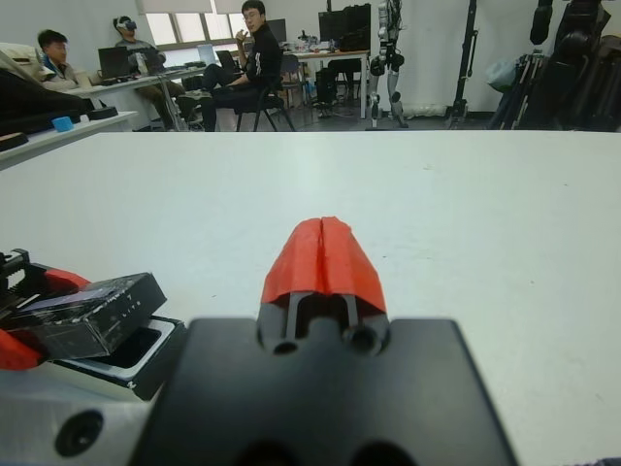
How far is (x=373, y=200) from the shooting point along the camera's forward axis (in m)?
0.358

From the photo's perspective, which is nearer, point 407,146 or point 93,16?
point 407,146

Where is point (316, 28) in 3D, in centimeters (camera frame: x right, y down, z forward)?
(-3.3, -233.5, 301.7)

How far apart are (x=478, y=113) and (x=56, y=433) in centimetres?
323.8

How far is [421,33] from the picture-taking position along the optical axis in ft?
7.900

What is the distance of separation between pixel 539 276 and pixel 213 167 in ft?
1.601

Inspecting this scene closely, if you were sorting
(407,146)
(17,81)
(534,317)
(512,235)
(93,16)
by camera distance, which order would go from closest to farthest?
(534,317)
(512,235)
(407,146)
(17,81)
(93,16)

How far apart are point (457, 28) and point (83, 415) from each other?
3.130 m

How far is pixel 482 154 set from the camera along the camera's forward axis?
1.502 feet

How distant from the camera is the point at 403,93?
2711mm

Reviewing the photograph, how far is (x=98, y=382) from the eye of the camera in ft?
0.542

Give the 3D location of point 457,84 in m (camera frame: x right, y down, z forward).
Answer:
(1.192, -1.444, 2.499)

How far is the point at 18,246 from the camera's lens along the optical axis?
334 mm

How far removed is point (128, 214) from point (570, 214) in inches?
20.42

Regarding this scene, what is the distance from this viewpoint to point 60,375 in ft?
0.576

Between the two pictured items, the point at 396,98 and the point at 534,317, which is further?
the point at 396,98

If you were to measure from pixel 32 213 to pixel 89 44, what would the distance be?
318.1 cm

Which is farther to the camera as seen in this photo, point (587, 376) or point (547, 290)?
point (547, 290)

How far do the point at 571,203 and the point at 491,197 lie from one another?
0.080 metres

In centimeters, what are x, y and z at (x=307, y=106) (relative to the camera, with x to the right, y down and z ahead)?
(-14.8, -167.0, 332.7)

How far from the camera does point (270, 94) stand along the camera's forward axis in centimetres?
230.3

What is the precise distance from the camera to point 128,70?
7.094 feet

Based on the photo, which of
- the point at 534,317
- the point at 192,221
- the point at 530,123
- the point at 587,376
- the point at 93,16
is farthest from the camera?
the point at 93,16
